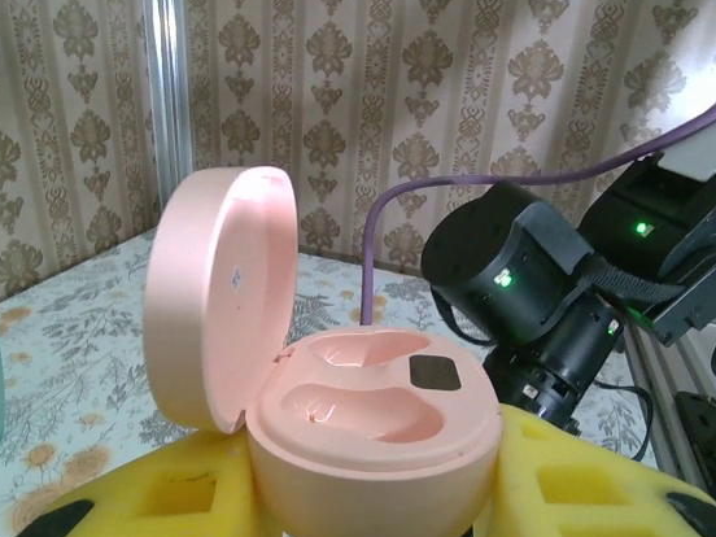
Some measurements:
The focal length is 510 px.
If you measured straight from point (300, 532) to point (490, 52) with a ruler, what would you get?
A: 67cm
B: 114cm
C: 40cm
D: 23cm
Answer: A
depth of point (113, 502)
A: 3cm
B: 1cm
C: 13cm
D: 6cm
Answer: D
At what distance from the camera does point (300, 532) appear?
A: 4cm
B: 7cm
Answer: B
Camera distance of point (313, 43)?
A: 127cm
B: 70cm
Answer: B
